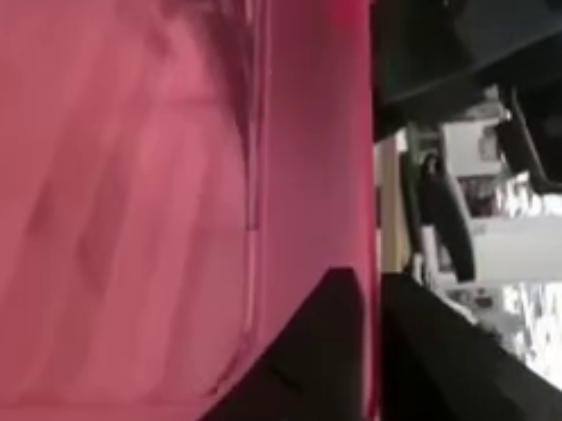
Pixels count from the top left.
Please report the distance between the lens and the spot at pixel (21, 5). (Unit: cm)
15.5 cm.
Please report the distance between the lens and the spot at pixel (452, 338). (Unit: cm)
8.8 cm.
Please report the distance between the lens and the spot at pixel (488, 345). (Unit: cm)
8.8 cm.
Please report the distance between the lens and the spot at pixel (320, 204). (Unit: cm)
10.7 cm.
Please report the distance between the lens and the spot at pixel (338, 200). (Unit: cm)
10.7 cm.
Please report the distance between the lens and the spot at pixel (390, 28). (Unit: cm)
20.5 cm.
